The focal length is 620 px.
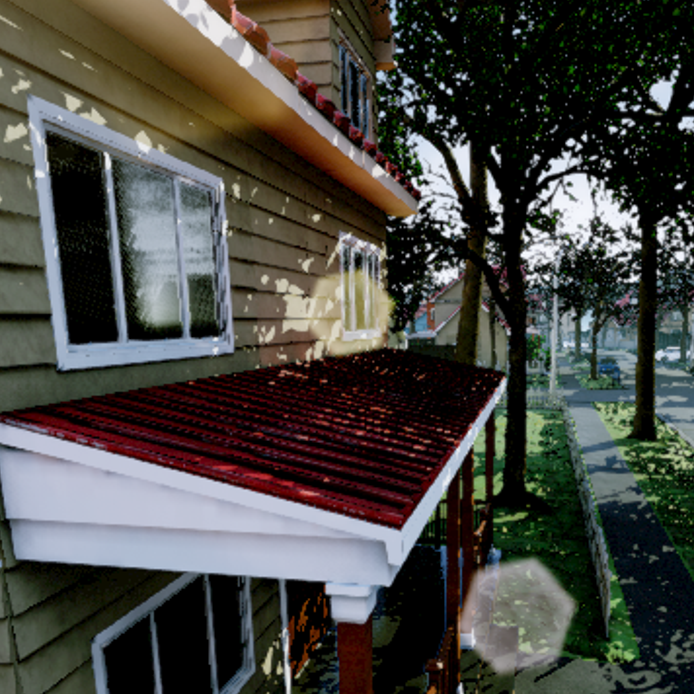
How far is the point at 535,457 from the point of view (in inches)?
764

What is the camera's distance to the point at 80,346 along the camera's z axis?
12.7ft

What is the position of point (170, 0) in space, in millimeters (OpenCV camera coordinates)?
(-950, -1893, 4010)

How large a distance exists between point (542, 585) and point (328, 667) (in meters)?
4.49

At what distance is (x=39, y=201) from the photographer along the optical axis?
3.63 meters

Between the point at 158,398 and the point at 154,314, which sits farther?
the point at 154,314

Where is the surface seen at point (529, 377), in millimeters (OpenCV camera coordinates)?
(14340, 2522, 47428)

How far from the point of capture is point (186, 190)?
5.10 metres

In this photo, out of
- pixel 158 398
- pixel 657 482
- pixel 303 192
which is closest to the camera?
pixel 158 398

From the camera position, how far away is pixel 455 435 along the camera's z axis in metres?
4.54

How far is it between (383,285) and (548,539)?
6.04 meters

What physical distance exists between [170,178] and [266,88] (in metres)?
1.05

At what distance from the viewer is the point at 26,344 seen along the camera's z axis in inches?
137

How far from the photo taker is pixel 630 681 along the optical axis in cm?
684

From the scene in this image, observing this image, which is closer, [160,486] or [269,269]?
[160,486]

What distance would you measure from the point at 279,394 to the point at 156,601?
5.68 feet

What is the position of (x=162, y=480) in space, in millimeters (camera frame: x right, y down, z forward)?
(-833, 635, 2933)

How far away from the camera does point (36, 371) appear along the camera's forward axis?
3.52m

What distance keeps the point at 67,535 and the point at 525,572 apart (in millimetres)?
8913

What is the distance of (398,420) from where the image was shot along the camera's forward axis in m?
4.72

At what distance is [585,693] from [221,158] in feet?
22.5

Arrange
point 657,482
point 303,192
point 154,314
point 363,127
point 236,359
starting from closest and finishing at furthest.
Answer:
point 154,314 → point 236,359 → point 303,192 → point 363,127 → point 657,482

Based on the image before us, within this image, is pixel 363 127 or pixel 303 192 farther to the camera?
pixel 363 127
